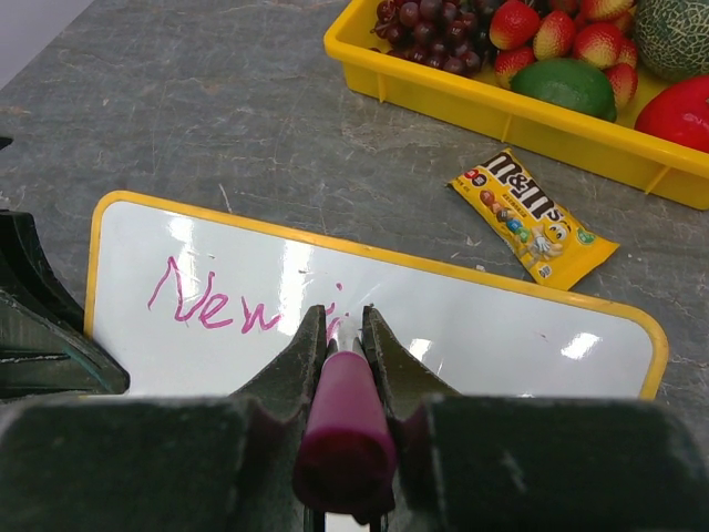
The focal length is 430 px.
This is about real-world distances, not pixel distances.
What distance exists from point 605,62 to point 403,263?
0.291 meters

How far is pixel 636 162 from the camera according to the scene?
33.6 centimetres

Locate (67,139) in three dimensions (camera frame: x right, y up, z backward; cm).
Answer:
(-31.6, 14.1, -47.4)

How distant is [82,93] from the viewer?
0.503m

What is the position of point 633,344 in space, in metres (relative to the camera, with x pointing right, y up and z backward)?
(0.125, -0.034, -0.191)

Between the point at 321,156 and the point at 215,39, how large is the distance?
0.767ft

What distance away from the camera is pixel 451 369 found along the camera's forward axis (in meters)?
0.207

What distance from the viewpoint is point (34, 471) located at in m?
0.035

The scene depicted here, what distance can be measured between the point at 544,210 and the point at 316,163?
0.209m

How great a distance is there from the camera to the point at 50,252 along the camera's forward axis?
41.1 cm

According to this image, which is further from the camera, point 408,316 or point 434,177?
point 434,177

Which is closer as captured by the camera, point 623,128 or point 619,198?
point 623,128

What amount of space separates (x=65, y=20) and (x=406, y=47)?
0.465 meters

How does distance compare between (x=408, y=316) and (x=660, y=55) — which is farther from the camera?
(x=660, y=55)

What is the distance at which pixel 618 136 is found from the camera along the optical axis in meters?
0.318

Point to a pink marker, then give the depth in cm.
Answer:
(346, 427), 6.5 cm

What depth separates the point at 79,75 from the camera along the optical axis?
0.518 metres

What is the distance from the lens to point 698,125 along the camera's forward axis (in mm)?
309
